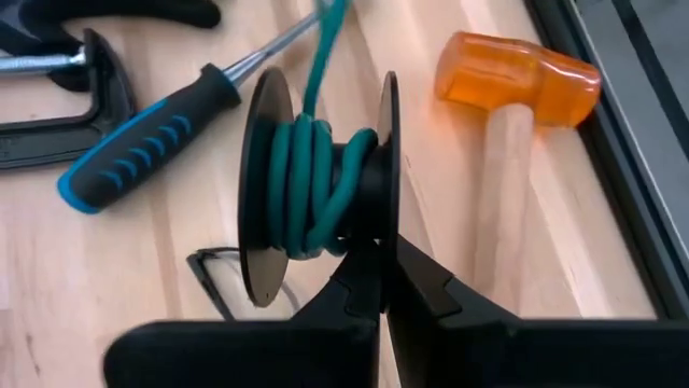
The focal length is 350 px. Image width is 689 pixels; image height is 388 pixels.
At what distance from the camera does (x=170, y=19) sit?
0.841 feet

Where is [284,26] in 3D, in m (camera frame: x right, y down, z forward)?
(-0.044, -0.126, 0.266)

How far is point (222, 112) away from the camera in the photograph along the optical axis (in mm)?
248

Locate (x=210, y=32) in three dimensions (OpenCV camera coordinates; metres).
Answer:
(-0.099, -0.119, 0.259)

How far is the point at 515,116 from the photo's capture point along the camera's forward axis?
0.223 meters

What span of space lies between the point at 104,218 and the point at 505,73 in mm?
277

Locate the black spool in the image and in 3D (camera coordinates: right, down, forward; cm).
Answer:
[369,194], at (0.8, 0.1, 10.0)

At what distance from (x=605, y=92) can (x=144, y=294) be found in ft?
1.150

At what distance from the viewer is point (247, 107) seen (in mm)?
251

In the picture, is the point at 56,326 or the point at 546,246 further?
the point at 546,246

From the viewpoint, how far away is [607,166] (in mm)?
254

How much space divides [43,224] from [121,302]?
2.83 inches

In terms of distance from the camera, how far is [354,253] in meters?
0.086

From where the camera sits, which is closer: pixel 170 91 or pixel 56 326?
pixel 56 326

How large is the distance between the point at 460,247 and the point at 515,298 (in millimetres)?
47

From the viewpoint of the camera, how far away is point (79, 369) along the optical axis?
0.206 metres

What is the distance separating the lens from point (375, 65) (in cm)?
26.5

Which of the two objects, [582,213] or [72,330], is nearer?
[72,330]
